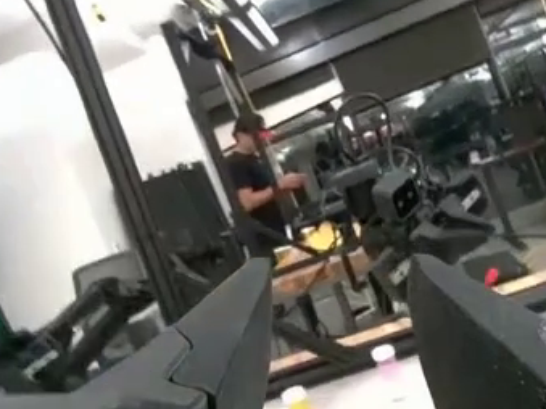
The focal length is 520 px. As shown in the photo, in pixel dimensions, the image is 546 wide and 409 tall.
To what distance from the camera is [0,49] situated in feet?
12.517

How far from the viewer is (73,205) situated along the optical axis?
380.1 cm

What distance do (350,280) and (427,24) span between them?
10.278 feet

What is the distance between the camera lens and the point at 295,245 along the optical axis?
204.8 centimetres

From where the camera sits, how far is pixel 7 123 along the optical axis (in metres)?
3.893

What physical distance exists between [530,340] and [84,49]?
799 mm

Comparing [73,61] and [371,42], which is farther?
[371,42]

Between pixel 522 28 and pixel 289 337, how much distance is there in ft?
13.573

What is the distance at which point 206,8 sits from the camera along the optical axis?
149.76 inches

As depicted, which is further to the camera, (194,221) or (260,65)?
(260,65)

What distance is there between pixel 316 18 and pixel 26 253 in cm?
293.4

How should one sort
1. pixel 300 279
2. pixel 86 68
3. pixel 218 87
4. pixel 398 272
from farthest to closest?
pixel 218 87
pixel 300 279
pixel 86 68
pixel 398 272

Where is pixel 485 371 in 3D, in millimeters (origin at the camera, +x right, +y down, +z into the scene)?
(30, 23, 72)

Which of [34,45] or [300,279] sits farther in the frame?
[34,45]

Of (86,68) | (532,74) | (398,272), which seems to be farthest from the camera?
(532,74)

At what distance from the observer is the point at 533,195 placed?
3.867m

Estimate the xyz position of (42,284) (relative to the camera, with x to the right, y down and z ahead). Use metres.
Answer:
(-1.654, 0.572, 3.891)

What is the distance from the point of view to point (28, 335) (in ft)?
2.395

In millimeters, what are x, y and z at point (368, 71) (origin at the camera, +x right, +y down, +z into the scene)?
(794, -1107, 4329)

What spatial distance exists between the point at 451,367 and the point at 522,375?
2.2cm

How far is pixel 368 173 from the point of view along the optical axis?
632 mm

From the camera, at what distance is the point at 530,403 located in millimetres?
61

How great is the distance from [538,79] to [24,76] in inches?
152.83
